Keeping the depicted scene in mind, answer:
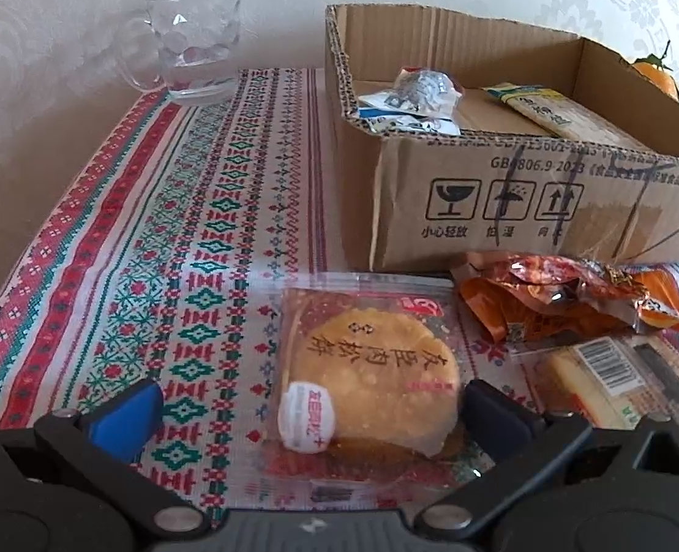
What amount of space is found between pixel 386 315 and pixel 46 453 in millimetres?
113

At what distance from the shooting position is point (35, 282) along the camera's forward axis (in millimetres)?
189

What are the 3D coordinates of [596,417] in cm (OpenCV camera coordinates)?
(8.2, 4.4, 12.3)

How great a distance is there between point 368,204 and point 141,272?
0.108 m

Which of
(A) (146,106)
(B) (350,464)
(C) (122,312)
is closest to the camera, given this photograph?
(B) (350,464)

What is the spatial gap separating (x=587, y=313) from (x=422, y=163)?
89 mm

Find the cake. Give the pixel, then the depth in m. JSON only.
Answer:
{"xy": [370, 386], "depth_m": 0.131}

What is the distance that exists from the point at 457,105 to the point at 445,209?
188 mm

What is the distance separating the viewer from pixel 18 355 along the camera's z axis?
15.8 cm

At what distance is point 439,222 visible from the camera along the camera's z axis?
0.178 metres

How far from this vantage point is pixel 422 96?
0.955ft

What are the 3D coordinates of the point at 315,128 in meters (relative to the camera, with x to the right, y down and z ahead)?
(-0.016, -0.104, 0.313)

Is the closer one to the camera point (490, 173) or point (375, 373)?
point (375, 373)

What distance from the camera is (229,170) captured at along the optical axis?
0.265 m

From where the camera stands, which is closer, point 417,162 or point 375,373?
point 375,373

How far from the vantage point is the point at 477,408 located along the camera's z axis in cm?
11.5

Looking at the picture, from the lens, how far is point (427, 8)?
1.093ft

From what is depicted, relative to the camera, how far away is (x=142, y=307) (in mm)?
182
